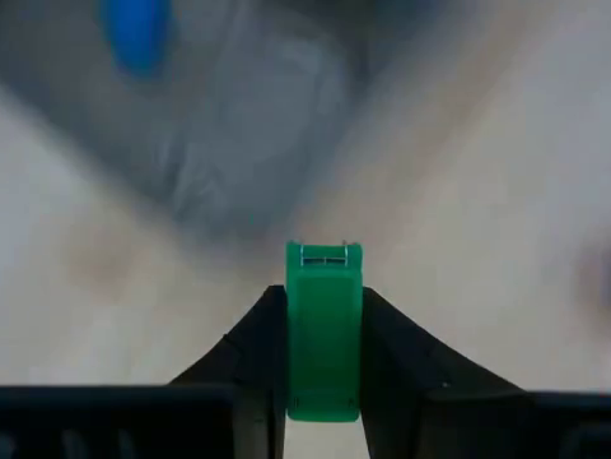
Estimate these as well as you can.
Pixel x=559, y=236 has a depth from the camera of 0.227m.
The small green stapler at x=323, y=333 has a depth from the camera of 0.087m.
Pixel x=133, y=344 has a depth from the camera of 0.194m.
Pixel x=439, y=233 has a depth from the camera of 0.217m.
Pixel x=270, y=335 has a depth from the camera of 0.076m.
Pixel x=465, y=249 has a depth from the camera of 0.219m.
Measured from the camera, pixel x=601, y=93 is 0.231m away.
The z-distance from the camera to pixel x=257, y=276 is 0.203m.
